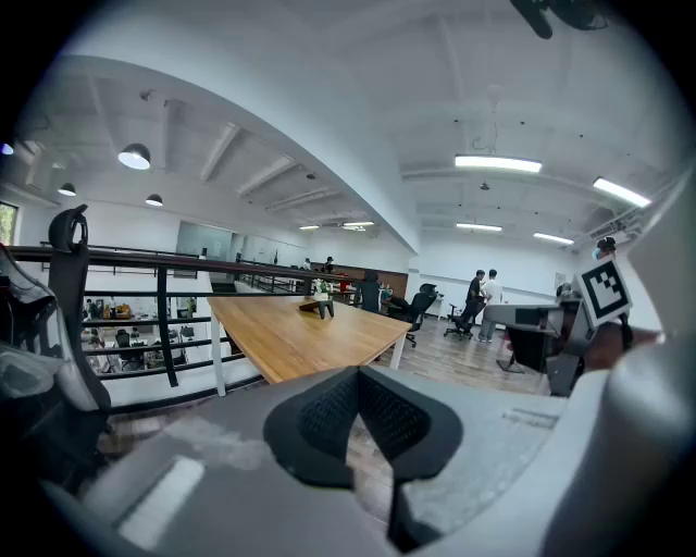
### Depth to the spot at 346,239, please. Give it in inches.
I'd say 254 inches.

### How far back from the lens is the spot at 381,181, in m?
Depth: 2.50 metres.

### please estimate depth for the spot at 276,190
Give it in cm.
It's 490 centimetres away.

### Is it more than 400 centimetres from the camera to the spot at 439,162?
Nope

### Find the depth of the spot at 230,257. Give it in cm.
543 centimetres or so.

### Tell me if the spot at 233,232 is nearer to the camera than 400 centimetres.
Nope

